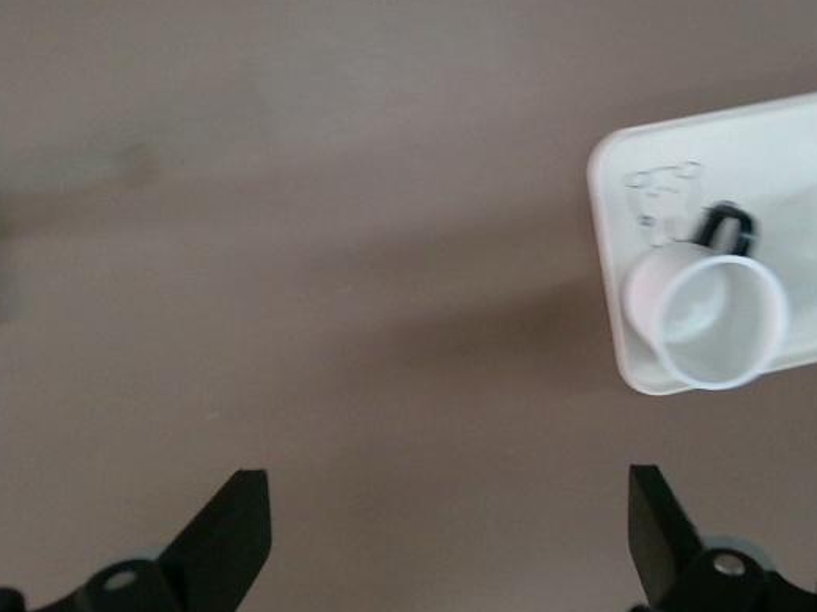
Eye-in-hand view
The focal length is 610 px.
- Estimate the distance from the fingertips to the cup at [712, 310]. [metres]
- 0.391 m
